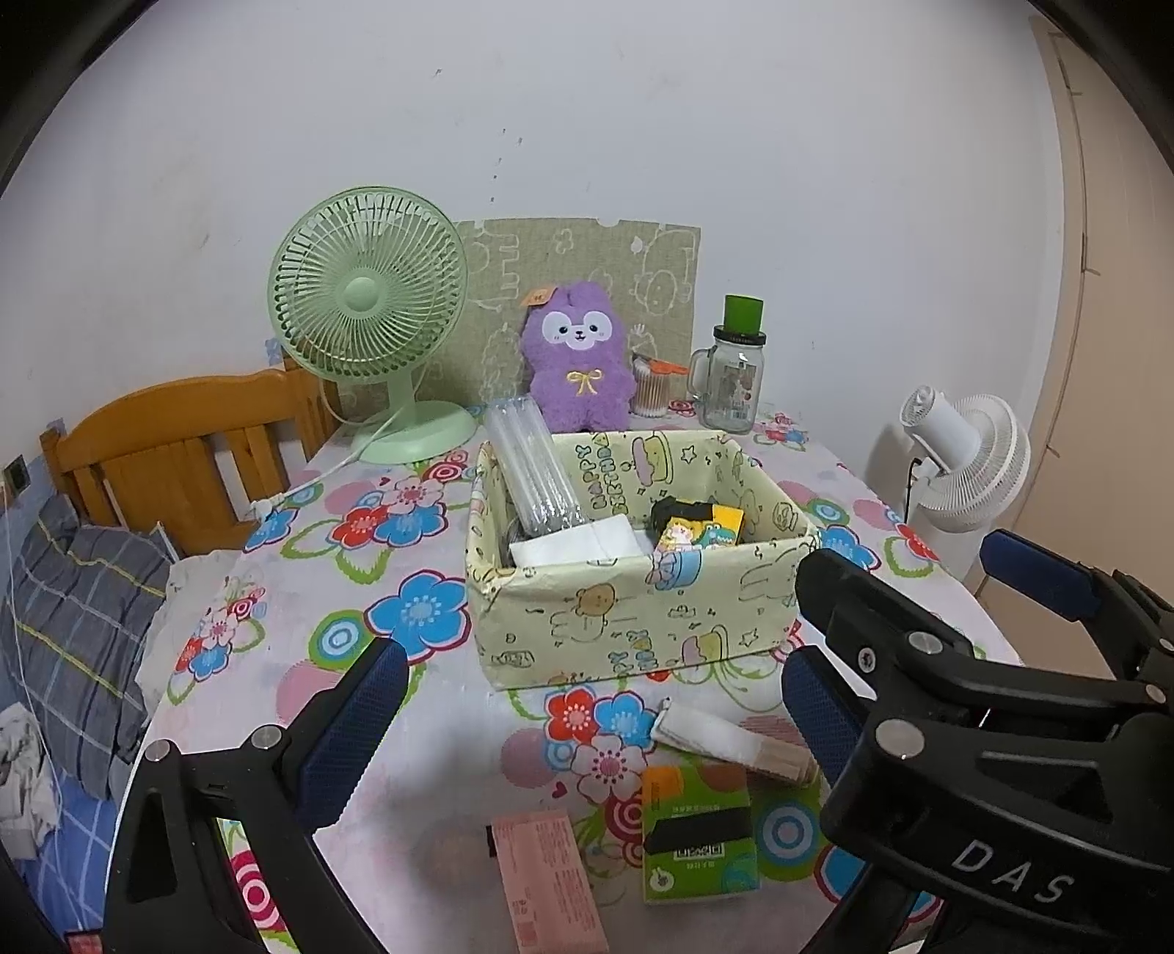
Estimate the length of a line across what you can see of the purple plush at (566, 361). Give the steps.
Real span ≈ 12.6 cm
Opposite edges: (532, 368), (627, 351)
Span in the image = √((627 − 532)² + (368 − 351)²) = 97 px
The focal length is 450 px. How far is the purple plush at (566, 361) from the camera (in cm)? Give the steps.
Depth = focal length × real span ÷ span in the image = 450 × 12.6 ÷ 97 = 58.5 cm
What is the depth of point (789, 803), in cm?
19.2
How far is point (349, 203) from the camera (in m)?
0.312
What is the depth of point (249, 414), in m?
0.566
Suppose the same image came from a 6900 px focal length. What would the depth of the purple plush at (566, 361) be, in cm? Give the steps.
Depth = focal length × real span ÷ span in the image = 6900 × 12.6 ÷ 97 = 896.3 cm
